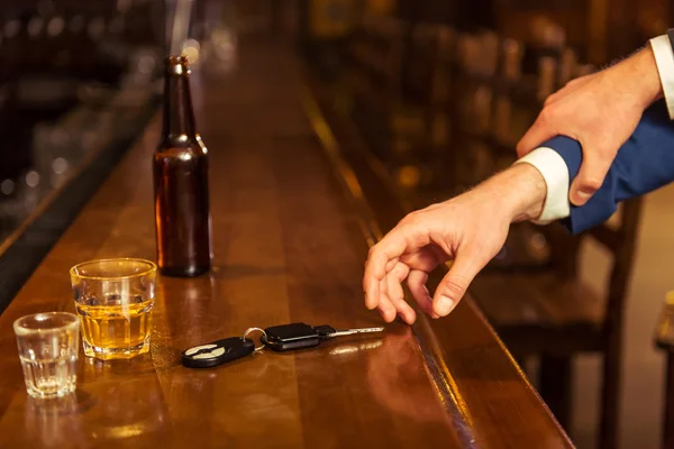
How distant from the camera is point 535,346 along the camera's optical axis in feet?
8.16

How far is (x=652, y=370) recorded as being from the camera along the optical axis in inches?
145

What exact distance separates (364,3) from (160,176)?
12.4 m

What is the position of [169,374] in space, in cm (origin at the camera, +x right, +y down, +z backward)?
(-18, 16, -98)

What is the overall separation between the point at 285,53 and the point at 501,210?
636cm

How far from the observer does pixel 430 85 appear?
4871 mm

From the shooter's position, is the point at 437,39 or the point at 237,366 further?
the point at 437,39

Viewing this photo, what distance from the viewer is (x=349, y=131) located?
9.93ft

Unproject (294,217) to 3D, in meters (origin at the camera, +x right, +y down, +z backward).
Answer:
(-0.08, -0.01, -1.75)

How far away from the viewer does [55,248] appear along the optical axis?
1.49 meters

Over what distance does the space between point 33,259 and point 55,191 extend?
46 centimetres

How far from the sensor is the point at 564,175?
139 centimetres

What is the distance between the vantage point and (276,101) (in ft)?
13.0

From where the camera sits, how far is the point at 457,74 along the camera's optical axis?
173 inches

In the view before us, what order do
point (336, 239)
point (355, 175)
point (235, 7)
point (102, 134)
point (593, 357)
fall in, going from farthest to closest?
1. point (235, 7)
2. point (593, 357)
3. point (102, 134)
4. point (355, 175)
5. point (336, 239)

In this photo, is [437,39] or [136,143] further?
[437,39]

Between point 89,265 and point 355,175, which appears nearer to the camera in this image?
point 89,265

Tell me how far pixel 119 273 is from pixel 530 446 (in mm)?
558

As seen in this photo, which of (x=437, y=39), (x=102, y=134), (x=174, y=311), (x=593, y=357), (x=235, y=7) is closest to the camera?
(x=174, y=311)

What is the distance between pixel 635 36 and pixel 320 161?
5.62m

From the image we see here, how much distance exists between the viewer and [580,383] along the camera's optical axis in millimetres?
3604

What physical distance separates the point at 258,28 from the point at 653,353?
10316mm

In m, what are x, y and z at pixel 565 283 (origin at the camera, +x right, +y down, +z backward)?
(0.69, 0.18, -2.80)
